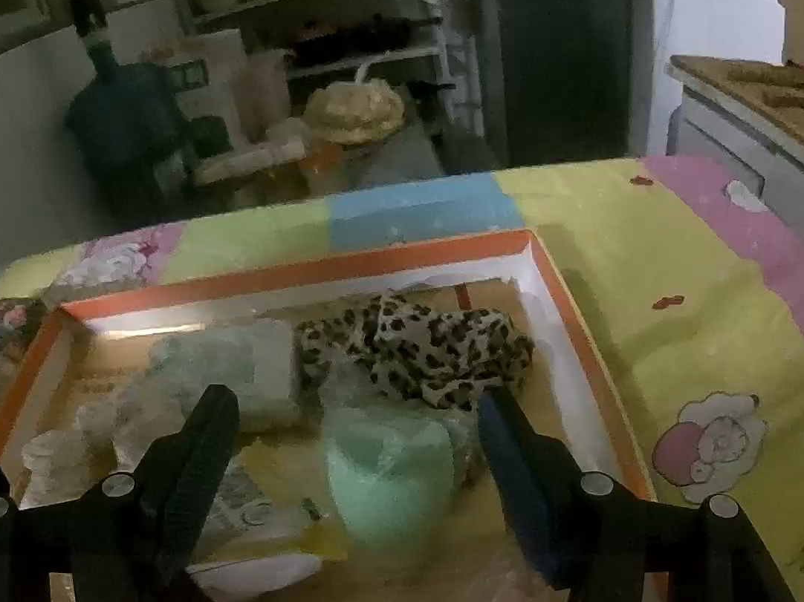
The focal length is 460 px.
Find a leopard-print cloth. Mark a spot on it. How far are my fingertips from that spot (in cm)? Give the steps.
Where the fingertips would meet: at (366, 397), depth: about 12.9 cm
Leopard-print cloth: at (415, 349), depth: about 18.8 cm
Forward = object depth - fingertip depth = 18.8 - 12.9 = 5.9 cm
Right of the fingertips: about 2.1 cm
Down from the fingertips: about -0.4 cm
Straight-line distance = sqrt(forward^2 + right^2 + down^2) = sqrt(5.9^2 + 2.1^2 + (-0.4)^2) = 6.3 cm
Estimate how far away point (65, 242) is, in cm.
82.6
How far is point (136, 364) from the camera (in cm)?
24.2
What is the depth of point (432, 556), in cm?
13.7
